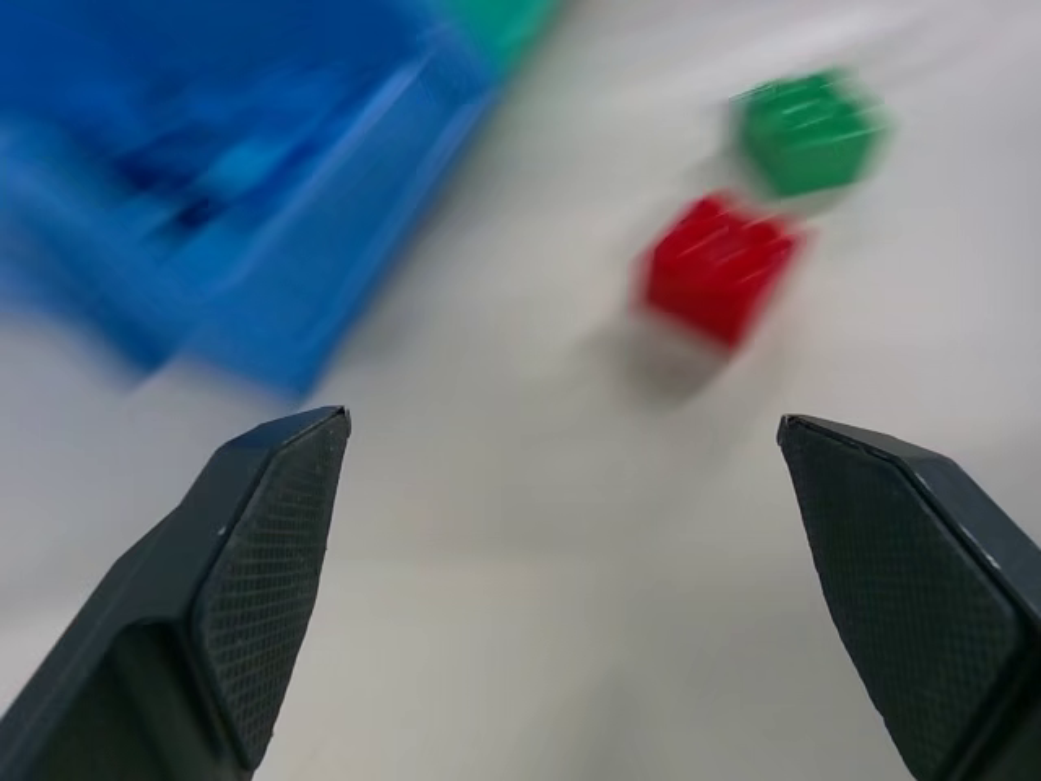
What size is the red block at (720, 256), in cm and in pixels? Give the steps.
Actual size ≈ 3.3 cm
Opposite edges: (681, 322), (748, 213)
Size in pixels = √((748 − 681)² + (322 − 213)²) = 128 px
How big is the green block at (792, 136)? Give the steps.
Actual size ≈ 4.0 cm
Opposite edges: (741, 147), (878, 120)
Size in pixels = √((878 − 741)² + (147 − 120)²) = 140 px
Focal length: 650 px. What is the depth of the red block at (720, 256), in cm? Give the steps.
Distance = focal length × actual size / size in pixels = 650 × 3.3 / 128 = 16.8 cm
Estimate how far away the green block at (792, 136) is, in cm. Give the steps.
Distance = focal length × actual size / size in pixels = 650 × 4.0 / 140 = 18.6 cm
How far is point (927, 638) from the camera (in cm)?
6.7
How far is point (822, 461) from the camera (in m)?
0.090
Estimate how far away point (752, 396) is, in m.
0.164
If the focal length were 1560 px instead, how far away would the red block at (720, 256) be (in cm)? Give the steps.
Distance = focal length × actual size / size in pixels = 1560 × 3.3 / 128 = 40.2 cm
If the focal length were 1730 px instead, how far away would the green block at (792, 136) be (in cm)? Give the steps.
Distance = focal length × actual size / size in pixels = 1730 × 4.0 / 140 = 49.4 cm
